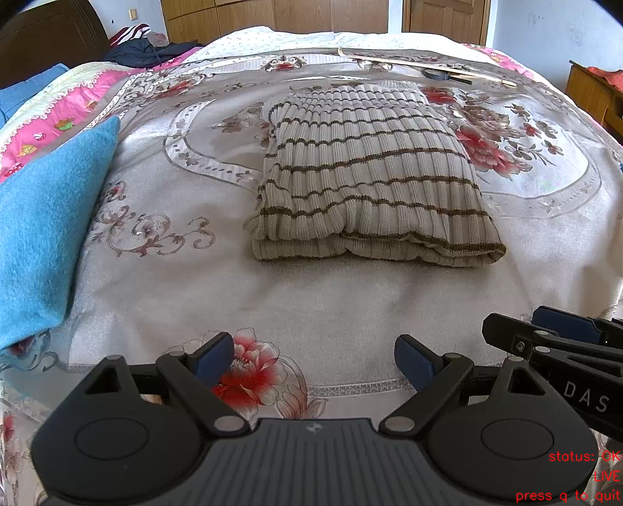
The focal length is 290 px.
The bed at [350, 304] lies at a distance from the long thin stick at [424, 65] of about 671 millimeters.
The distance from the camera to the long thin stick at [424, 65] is 536 millimeters.
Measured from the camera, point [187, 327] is 164 millimeters away.
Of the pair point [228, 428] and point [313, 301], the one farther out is point [313, 301].
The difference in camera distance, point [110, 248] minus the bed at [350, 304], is 27 millimeters.
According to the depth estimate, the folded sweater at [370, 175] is 201 millimeters from the camera.
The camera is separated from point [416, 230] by 175 millimeters.
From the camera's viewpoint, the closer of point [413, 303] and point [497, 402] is point [497, 402].
